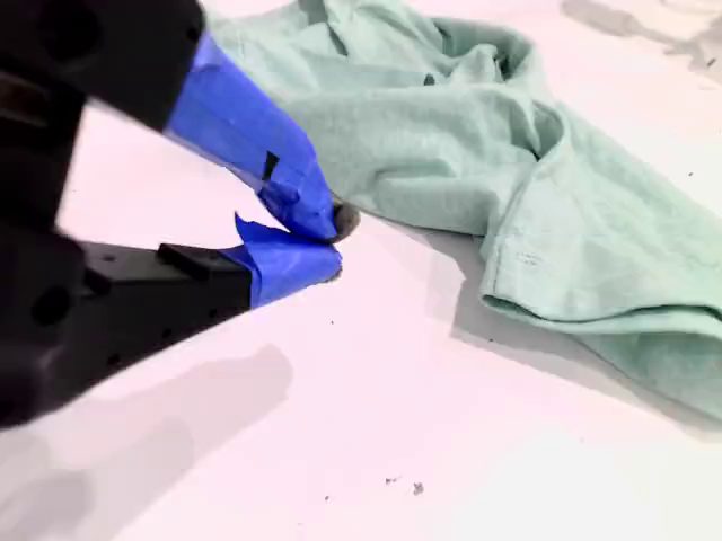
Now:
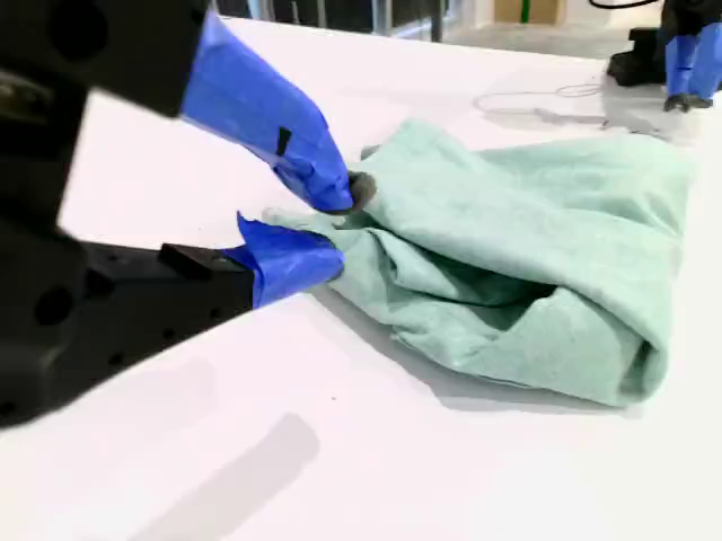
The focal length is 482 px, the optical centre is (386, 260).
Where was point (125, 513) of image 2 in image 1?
[128, 425]
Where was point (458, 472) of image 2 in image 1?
[420, 452]
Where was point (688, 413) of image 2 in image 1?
[644, 441]
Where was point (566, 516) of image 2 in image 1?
[502, 511]
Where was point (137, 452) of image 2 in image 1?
[145, 370]
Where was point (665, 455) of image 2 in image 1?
[607, 476]
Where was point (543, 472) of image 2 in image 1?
[494, 468]
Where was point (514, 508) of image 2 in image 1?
[460, 495]
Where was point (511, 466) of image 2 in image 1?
[469, 456]
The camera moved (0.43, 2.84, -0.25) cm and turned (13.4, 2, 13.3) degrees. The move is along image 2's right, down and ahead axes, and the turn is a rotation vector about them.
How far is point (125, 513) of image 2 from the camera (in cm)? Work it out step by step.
In image 1: (128, 425)
Lens distortion: too large to triangulate
Estimated depth ≈ 12.1 cm
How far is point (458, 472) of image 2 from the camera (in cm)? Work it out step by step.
In image 1: (420, 452)
Lens distortion: too large to triangulate
Estimated depth ≈ 12.8 cm
